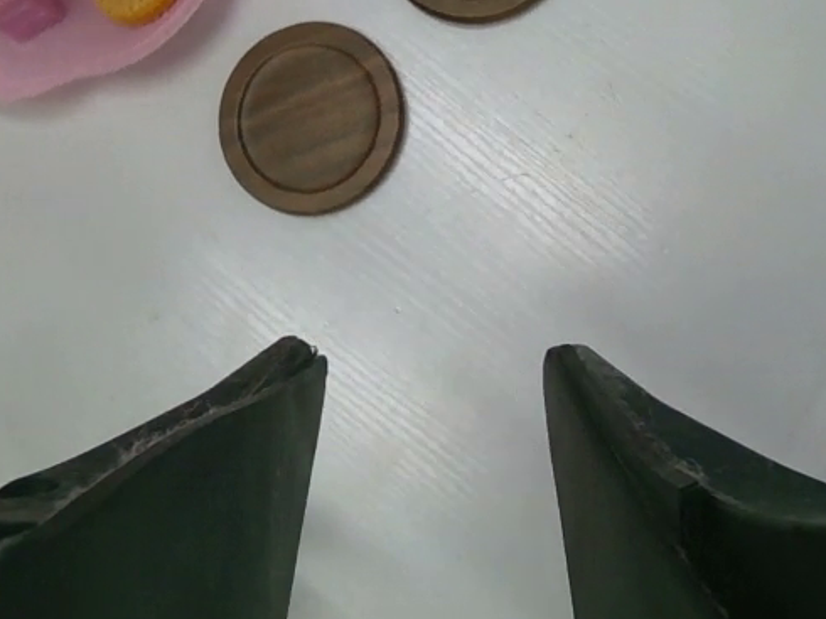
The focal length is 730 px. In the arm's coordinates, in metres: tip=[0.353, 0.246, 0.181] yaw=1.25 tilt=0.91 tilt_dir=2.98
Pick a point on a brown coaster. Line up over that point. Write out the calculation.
Brown coaster: pixel (314, 110)
Going straight down, the gripper lands at: (517, 314)
Offset right in the image ≈ -0.094 m
Offset up in the image ≈ 0.093 m
Image right, in the arm's axes = (cos(yaw), sin(yaw)) = (cos(1.25), sin(1.25)) = (0.315, 0.949)
Image up, in the arm's axes = (-sin(yaw), cos(yaw)) = (-0.949, 0.315)
Move = offset right × image right + offset up × image up = -0.094 × (0.315, 0.949) + 0.093 × (-0.949, 0.315) = (-0.118, -0.060) m
Goal = tip + move = (0.353, 0.246) + (-0.118, -0.060) = (0.235, 0.186) m
Distance to move = √((-0.118)² + (-0.060)²) = 0.132 m
Lined up before moving (within 0.02 m)? 0.132 ≥ 0.02, so no
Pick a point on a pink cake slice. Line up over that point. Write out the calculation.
Pink cake slice: pixel (21, 9)
Going straight down, the gripper lands at: (517, 314)
Offset right in the image ≈ -0.234 m
Offset up in the image ≈ 0.142 m
Image right, in the arm's axes = (cos(yaw), sin(yaw)) = (cos(1.25), sin(1.25)) = (0.315, 0.949)
Image up, in the arm's axes = (-sin(yaw), cos(yaw)) = (-0.949, 0.315)
Move = offset right × image right + offset up × image up = -0.234 × (0.315, 0.949) + 0.142 × (-0.949, 0.315) = (-0.208, -0.177) m
Goal = tip + move = (0.353, 0.246) + (-0.208, -0.177) = (0.145, 0.069) m
Distance to move = √((-0.208)² + (-0.177)²) = 0.273 m
Lined up before moving (within 0.02 m)? 0.273 ≥ 0.02, so no
